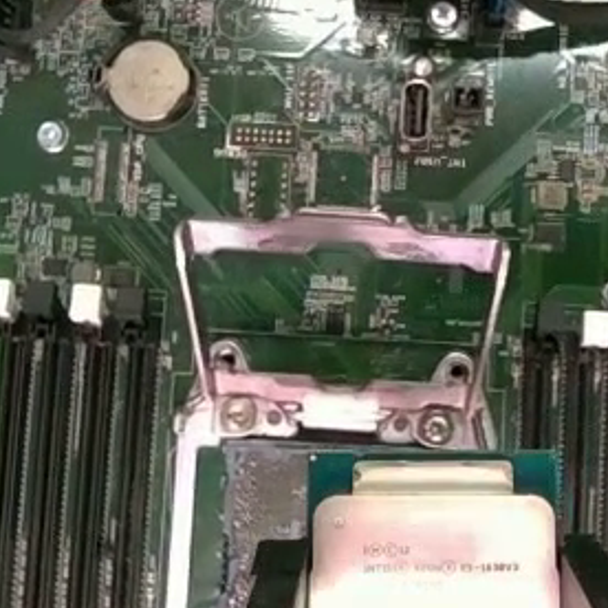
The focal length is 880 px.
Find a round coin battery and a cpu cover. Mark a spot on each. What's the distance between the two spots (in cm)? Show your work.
Round coin battery: at (148, 82), depth ≈ 21.1 cm
Cpu cover: at (340, 243), depth ≈ 21.4 cm
Offset across the image ≈ 6.0 cm
Depth offset = 21.4 − 21.1 = 0.3 cm
Straight-line distance = √(offset across the image² + depth offset²) = √(6.0² + 0.3²) = 6.0 cm
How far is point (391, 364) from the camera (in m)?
0.211
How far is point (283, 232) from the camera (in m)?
0.211
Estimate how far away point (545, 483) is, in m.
0.154
